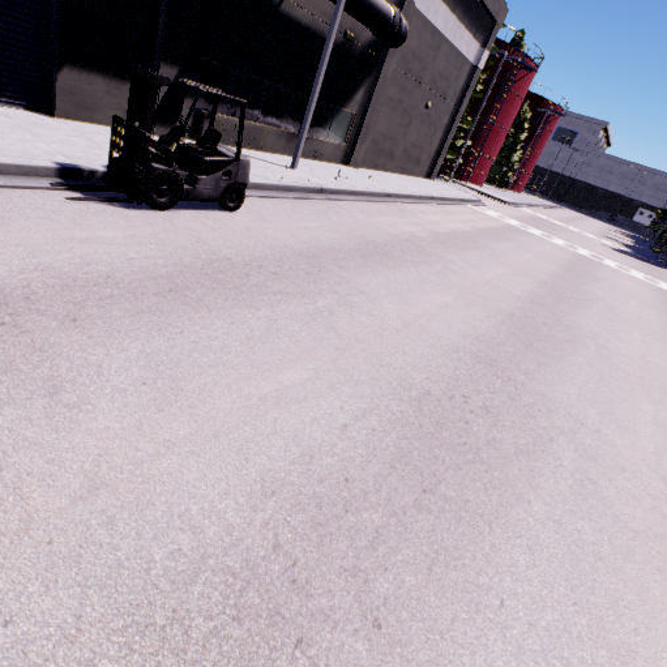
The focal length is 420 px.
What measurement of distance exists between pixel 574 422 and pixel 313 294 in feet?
13.5

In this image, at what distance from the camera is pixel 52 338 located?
3844mm

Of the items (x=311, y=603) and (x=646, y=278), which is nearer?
(x=311, y=603)

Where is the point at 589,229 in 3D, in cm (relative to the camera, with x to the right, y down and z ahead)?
(2663, -1103, 4342)

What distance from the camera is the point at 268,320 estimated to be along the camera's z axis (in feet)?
17.9

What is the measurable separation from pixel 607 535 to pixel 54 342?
5483mm

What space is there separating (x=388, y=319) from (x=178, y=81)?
5.77 meters

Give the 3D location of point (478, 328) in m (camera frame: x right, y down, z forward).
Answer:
(2.66, -0.12, 7.76)

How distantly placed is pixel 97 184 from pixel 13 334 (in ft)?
15.8

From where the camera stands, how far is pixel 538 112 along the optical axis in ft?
180

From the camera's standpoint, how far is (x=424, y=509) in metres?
3.66

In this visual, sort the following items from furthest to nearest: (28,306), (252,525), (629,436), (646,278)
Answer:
(646,278) > (629,436) > (28,306) > (252,525)

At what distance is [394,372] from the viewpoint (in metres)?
5.40

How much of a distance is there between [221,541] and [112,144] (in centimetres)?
733

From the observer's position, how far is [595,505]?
4.49 metres

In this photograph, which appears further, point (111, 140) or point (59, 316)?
point (111, 140)

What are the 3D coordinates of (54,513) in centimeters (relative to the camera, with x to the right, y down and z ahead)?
(-171, 109, 261)

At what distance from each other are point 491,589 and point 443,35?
25639 millimetres

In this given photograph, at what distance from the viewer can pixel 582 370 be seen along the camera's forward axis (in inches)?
303

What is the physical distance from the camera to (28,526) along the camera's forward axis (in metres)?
2.50

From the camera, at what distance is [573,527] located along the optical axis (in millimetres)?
4095

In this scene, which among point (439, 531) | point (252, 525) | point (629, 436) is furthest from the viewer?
point (629, 436)

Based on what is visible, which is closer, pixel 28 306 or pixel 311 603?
pixel 311 603
